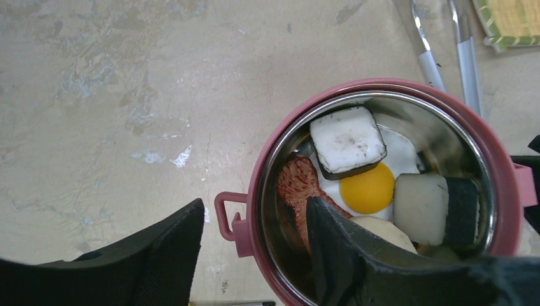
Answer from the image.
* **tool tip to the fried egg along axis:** 0.028 m
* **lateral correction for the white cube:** right
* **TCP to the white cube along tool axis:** 0.041 m
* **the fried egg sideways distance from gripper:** right: 0.075 m
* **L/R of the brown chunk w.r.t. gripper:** right
